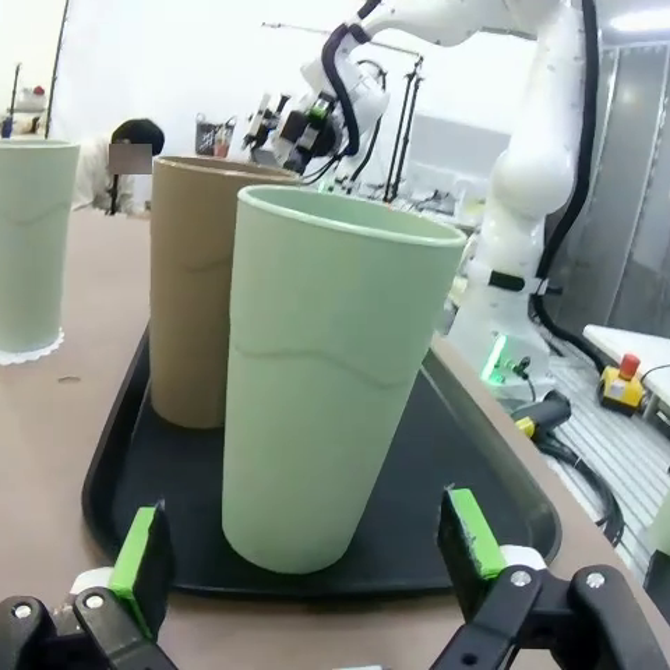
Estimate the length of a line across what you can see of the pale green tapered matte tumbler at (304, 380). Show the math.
Actual size ≈ 16.3 cm
Endpoints: (252, 562), (357, 200)
Apparent size = √((357 − 252)² + (562 − 200)²) = 377 px
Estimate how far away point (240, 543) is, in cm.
21.0
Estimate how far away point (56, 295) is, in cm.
35.8
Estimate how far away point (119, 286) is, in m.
0.522
